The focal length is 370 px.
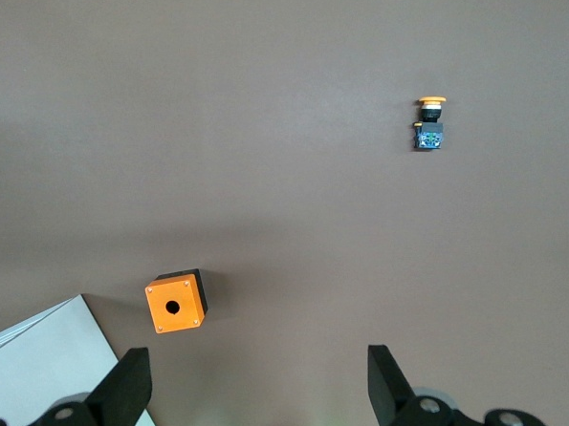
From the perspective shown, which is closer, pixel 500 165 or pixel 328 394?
pixel 500 165

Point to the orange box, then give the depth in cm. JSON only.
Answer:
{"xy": [175, 305], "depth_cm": 58.2}

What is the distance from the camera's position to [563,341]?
63.4 cm

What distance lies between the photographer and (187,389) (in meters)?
0.657

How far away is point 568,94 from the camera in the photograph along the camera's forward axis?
574 millimetres

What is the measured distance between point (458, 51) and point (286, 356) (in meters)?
0.572

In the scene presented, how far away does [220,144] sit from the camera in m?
0.594

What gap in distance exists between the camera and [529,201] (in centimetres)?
59.9

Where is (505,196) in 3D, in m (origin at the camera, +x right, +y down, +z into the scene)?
(0.359, -0.027, 0.599)

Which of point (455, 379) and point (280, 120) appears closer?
point (280, 120)

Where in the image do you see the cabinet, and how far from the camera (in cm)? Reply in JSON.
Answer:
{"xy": [52, 371], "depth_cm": 50.3}

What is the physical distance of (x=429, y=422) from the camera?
0.317ft

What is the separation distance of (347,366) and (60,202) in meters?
0.564

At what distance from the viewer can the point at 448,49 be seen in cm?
56.7

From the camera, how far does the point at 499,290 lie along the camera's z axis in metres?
0.622

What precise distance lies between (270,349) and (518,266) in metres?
0.445

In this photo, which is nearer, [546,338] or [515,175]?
[515,175]

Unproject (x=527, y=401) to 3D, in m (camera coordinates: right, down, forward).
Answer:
(0.435, 0.338, 0.652)

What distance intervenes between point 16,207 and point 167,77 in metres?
0.336
